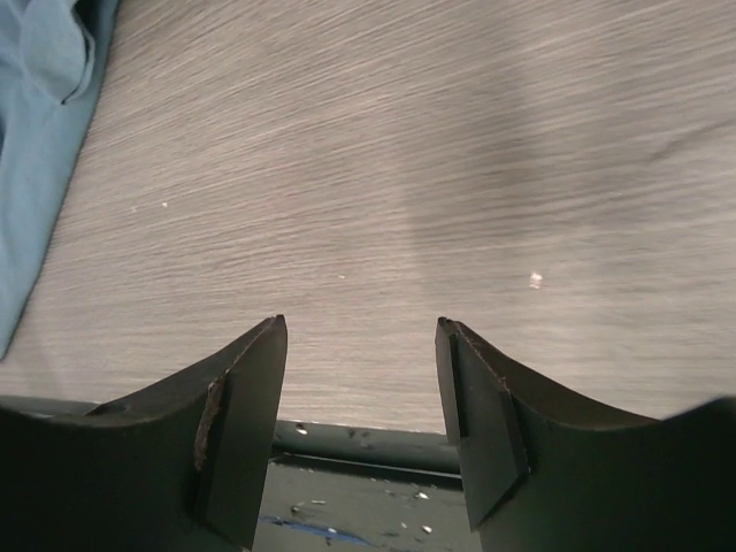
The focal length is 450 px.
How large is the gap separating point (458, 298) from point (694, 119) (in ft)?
0.420

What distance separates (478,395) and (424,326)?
0.514 feet

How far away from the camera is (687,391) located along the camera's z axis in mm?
208

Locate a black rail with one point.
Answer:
(368,443)

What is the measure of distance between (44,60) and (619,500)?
0.416 metres

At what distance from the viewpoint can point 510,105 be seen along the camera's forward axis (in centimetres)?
20.1

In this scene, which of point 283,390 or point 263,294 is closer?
point 263,294

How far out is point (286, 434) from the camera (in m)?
0.345

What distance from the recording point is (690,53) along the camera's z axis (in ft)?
0.554

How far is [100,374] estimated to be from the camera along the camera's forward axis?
42.7cm

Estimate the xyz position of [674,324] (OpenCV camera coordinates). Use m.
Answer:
(0.137, 0.022, 0.201)

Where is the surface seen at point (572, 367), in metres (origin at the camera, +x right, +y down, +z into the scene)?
(0.103, 0.047, 0.228)

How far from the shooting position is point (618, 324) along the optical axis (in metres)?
0.211

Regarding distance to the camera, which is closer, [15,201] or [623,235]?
[623,235]

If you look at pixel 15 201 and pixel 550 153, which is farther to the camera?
pixel 15 201

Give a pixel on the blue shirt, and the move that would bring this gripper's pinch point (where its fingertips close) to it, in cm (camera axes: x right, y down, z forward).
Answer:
[30, 150], offset (-27.2, -12.0, 21.1)

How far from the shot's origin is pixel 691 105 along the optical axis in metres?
0.173

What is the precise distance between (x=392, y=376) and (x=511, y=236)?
11.4 centimetres

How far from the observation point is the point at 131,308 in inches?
14.64
